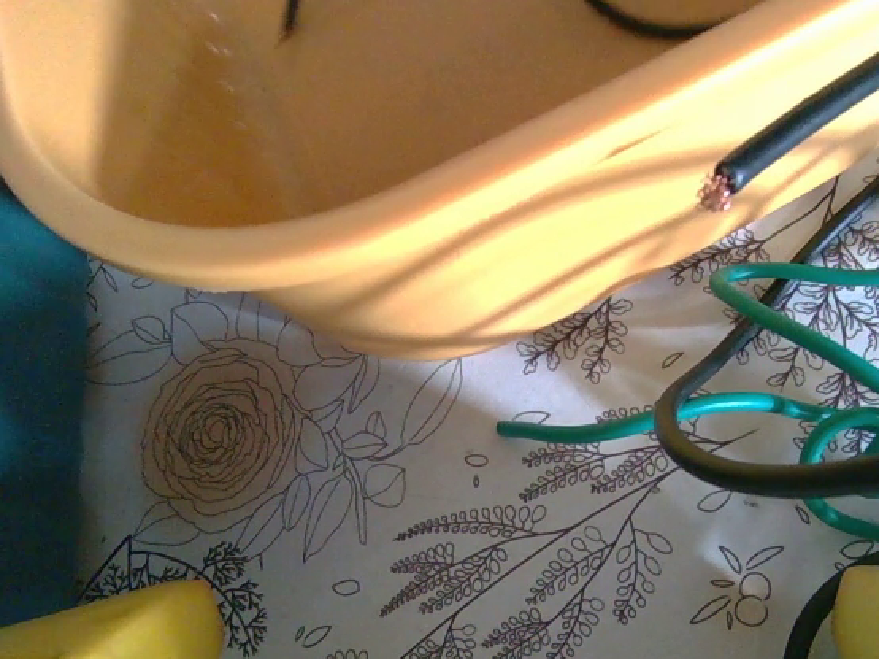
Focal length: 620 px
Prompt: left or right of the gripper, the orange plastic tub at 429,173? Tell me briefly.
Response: Left.

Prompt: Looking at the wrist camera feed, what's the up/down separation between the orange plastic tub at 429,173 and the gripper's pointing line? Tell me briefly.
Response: Target offset 6.3 centimetres up.

